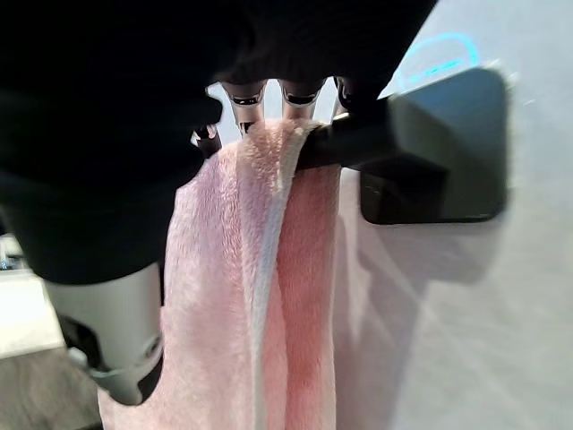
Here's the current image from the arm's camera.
The depth at the point at (449, 314) is 18.9 cm.
Looking through the camera, the point at (413, 318) is about 20.5 cm away.
Comparing how far the point at (394, 105) and the point at (568, 260) are from the camera, the farther is the point at (568, 260).
Of the point at (176, 141) and the point at (534, 148), the more distant from the viewpoint is the point at (534, 148).
In camera coordinates, the point at (431, 89) has a depth of 20.9 cm.
